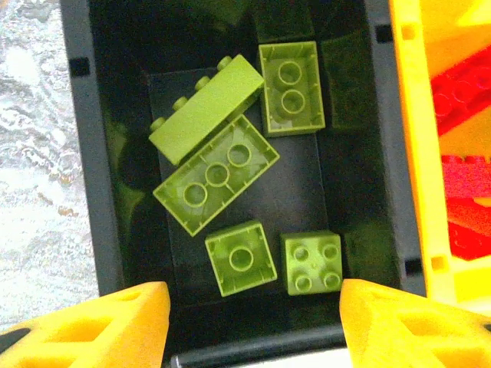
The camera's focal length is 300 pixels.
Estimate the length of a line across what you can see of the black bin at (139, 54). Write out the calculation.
Physical size ~ 11.7 cm
Edge pixels: (87, 189), (404, 149)
Apparent size = sqrt((404 - 87)**2 + (189 - 149)**2) = 320 px
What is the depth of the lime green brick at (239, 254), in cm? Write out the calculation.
Physical size ~ 3.4 cm
Edge pixels: (231, 227), (250, 287)
Apparent size = sqrt((250 - 231)**2 + (287 - 227)**2) = 63 px
Distance = focal length * physical size / apparent size = 300 * 3.4 / 63 = 16.2 cm
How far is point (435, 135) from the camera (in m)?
0.11
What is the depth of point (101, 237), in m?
0.11
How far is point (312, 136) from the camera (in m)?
0.19
